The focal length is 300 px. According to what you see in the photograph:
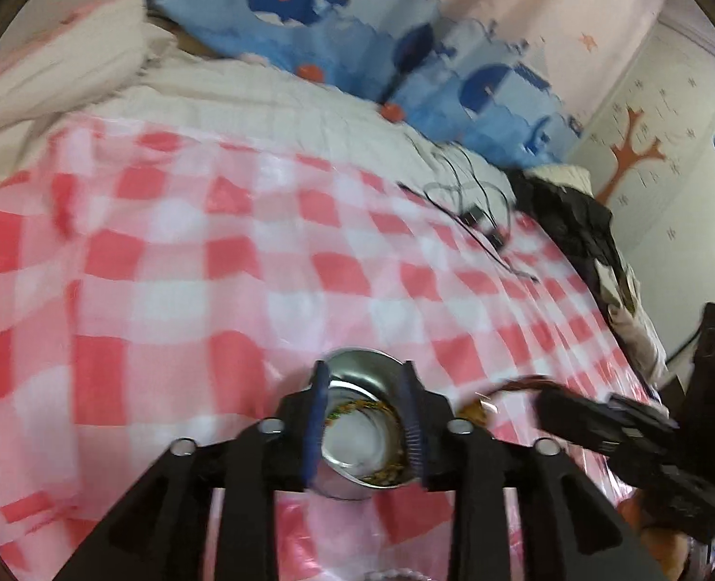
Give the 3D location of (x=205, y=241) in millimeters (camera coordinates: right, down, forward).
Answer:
(-135, -44, 238)

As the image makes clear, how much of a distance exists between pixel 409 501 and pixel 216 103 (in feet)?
2.14

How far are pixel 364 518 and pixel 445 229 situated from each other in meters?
0.44

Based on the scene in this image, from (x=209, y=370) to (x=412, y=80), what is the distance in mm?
850

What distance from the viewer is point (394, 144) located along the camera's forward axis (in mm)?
648

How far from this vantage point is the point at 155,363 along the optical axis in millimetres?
142

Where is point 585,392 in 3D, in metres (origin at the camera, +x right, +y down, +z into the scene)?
(0.369, 0.164, 0.356)

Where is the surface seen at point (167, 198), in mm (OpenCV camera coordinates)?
(-189, -92, 241)

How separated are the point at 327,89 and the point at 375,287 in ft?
2.30

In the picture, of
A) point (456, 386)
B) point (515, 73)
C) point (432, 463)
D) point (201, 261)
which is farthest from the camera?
point (515, 73)

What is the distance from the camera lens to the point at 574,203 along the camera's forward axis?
2.163 feet

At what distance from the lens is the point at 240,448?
0.233ft

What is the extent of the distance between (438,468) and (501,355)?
0.29m

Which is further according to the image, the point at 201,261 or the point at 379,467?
the point at 201,261

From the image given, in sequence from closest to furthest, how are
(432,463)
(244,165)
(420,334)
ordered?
1. (432,463)
2. (420,334)
3. (244,165)

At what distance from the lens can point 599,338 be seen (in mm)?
479

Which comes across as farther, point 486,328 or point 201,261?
point 486,328

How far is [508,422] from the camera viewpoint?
0.25 metres

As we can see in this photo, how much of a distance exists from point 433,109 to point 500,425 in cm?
81.9

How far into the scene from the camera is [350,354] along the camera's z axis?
0.20 m

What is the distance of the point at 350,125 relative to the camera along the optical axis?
0.58 m

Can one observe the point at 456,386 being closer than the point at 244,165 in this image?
Yes

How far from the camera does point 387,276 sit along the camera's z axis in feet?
1.06
